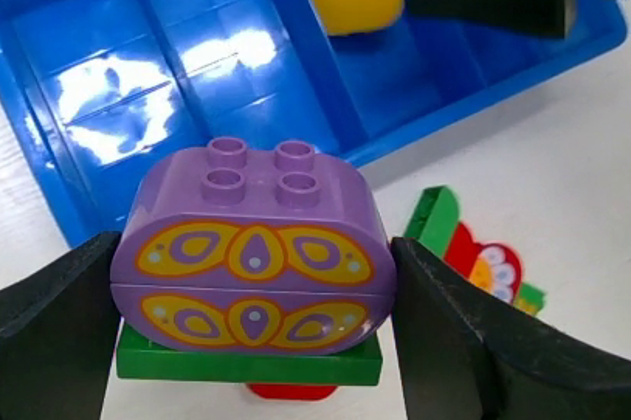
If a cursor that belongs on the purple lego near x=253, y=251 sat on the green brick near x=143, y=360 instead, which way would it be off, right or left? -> left
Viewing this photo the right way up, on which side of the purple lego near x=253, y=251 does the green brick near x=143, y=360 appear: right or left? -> left
